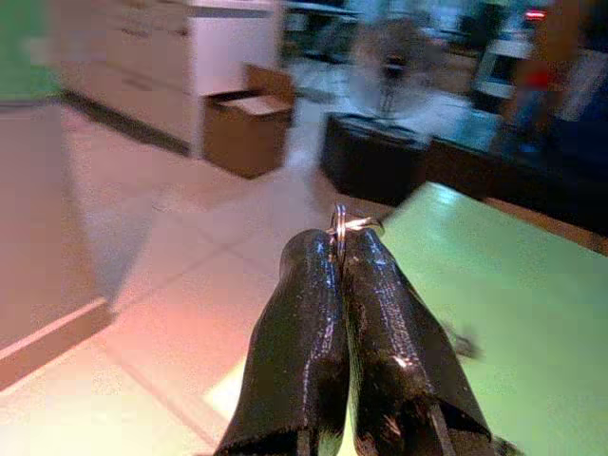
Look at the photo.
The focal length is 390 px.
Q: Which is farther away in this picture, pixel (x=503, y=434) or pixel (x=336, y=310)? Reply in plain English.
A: Pixel (x=503, y=434), I'd say.
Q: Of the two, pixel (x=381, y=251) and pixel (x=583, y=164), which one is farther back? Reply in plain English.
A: Looks like pixel (x=583, y=164).
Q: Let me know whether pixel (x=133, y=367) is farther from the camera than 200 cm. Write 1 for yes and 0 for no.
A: 0
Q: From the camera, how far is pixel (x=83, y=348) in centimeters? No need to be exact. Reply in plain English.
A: It's roughly 95 cm from the lens.
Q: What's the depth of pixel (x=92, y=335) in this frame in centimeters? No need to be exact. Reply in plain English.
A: 98 cm from the camera.
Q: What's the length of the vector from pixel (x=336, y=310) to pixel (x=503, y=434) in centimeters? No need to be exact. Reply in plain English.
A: Best guess: 34 cm.
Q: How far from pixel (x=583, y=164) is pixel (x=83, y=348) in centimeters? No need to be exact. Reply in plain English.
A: About 130 cm apart.
